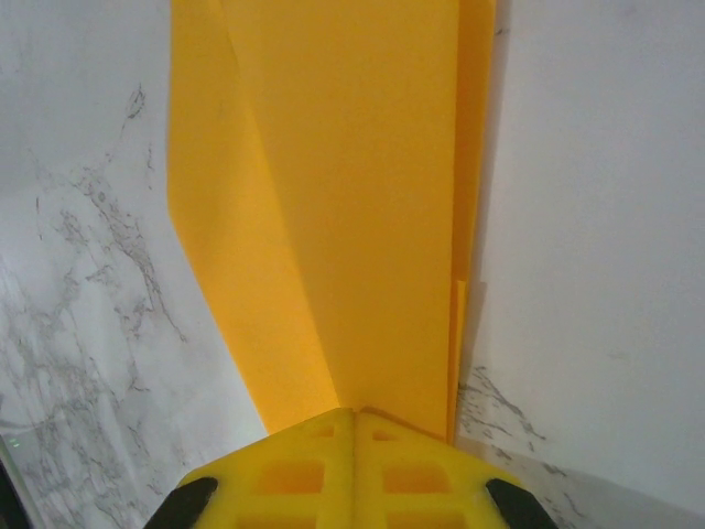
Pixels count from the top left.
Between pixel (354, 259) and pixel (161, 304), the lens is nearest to pixel (354, 259).
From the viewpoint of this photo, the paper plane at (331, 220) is 9.0 cm away.
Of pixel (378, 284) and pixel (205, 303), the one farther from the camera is pixel (205, 303).
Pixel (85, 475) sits 21.6 cm from the camera.
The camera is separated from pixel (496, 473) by 6.5 cm.
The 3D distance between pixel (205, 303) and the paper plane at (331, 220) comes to 5.8 cm.
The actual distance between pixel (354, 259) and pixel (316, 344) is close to 2.3 cm.
